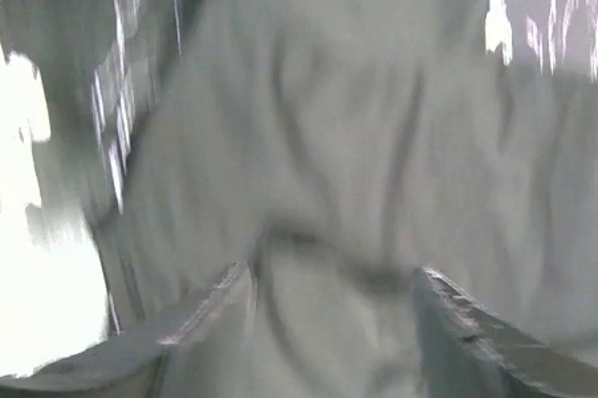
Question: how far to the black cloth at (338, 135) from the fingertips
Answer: roughly 0.16 m

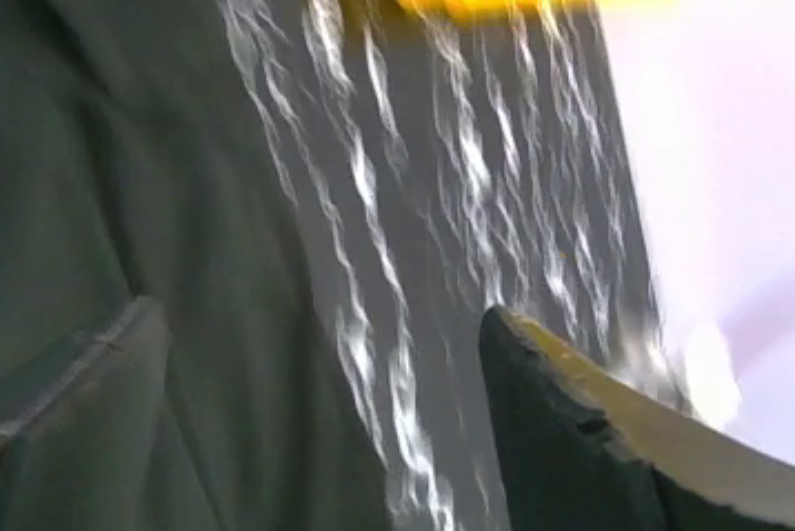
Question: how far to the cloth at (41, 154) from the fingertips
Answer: roughly 0.27 m

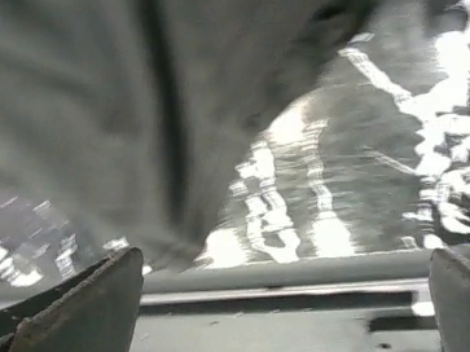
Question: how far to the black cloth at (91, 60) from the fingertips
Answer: roughly 0.16 m

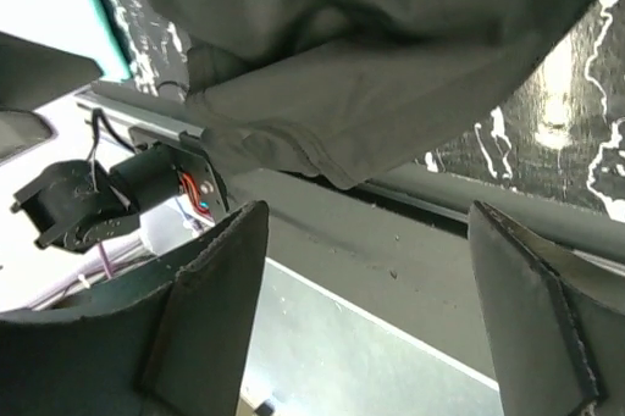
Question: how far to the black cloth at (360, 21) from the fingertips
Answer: roughly 0.12 m

